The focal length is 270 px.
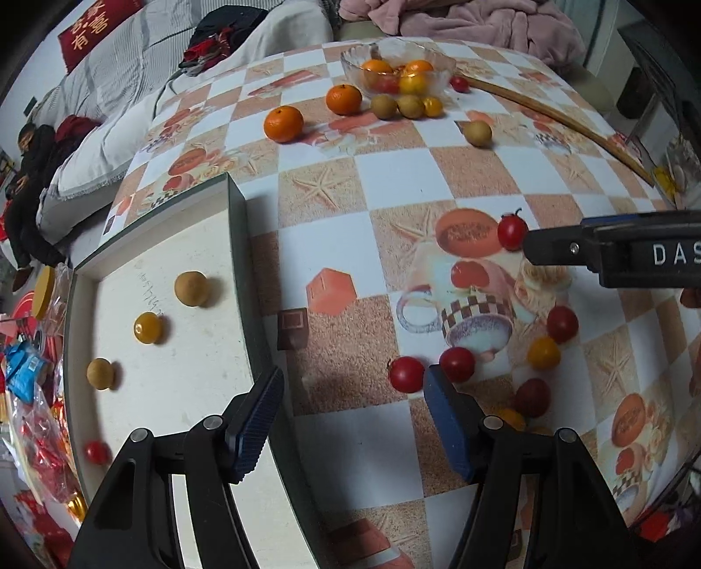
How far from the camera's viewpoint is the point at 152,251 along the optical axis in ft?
0.63

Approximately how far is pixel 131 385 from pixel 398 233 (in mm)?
233

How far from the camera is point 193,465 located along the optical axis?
0.173ft

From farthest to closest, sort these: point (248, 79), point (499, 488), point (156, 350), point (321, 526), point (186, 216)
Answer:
point (248, 79), point (186, 216), point (156, 350), point (321, 526), point (499, 488)

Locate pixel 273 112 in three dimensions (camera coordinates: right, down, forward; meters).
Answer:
(-0.075, -0.175, 0.201)

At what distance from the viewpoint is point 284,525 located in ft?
0.38

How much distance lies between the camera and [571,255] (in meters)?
0.09

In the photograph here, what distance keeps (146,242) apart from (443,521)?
31.3 cm

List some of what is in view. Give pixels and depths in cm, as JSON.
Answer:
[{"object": "shallow tray", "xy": [239, 263], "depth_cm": 14.8}, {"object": "red cherry tomato", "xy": [406, 373], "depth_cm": 13.2}]

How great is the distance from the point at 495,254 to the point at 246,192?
202 mm

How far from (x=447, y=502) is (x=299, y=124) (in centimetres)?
31.2

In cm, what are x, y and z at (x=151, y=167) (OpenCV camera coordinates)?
(-26.4, -17.2, 24.9)

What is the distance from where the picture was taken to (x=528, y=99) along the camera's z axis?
22.3 cm

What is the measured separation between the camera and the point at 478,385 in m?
0.14

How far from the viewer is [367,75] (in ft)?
0.64

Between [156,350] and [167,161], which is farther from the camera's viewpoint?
[167,161]

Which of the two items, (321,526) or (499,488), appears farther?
(321,526)

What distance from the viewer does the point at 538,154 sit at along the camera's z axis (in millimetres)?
196
